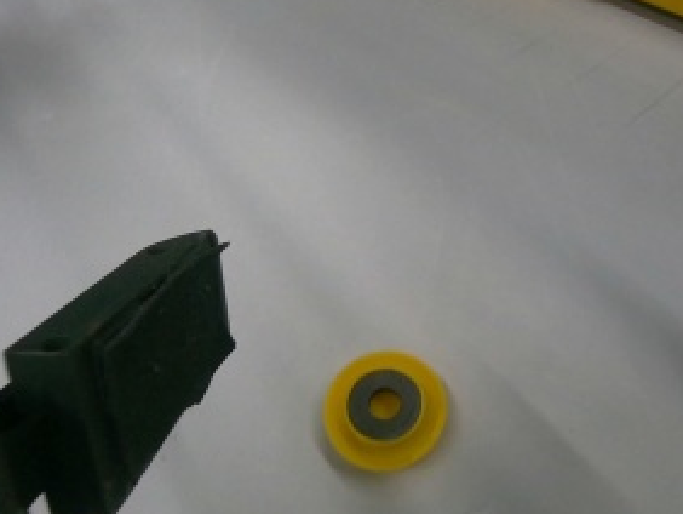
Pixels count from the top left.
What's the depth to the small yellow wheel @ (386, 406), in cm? Approximately 13.0 cm.
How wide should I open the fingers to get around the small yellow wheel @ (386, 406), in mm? Approximately 30 mm.
